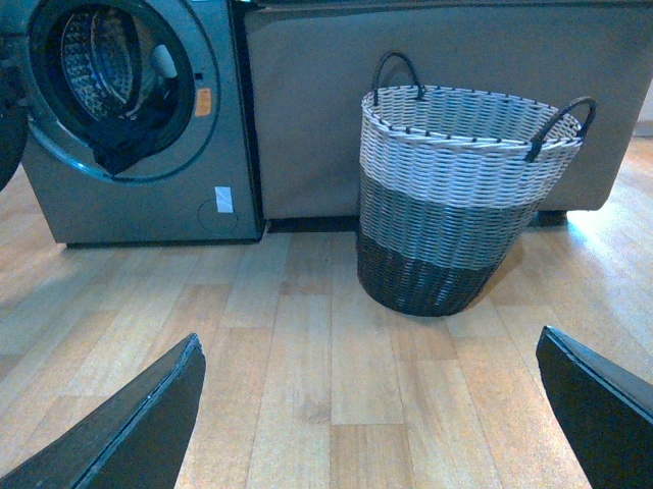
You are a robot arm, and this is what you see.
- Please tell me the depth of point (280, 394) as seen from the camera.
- 29.3 in
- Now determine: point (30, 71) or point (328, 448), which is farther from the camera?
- Point (30, 71)
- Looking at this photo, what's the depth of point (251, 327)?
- 35.3 in
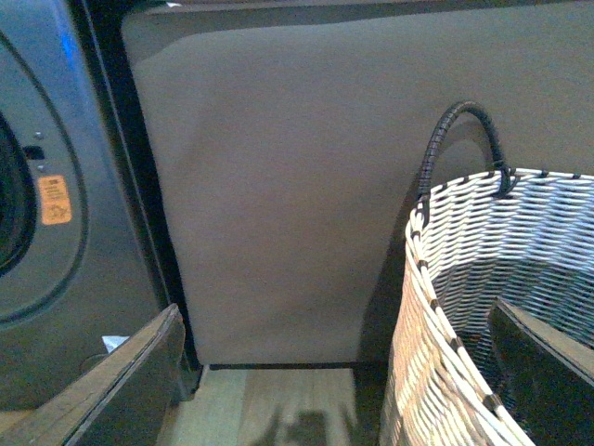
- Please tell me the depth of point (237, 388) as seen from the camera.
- 23.1 in
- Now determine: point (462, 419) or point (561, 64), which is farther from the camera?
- Point (561, 64)
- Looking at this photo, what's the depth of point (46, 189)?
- 13.7 in
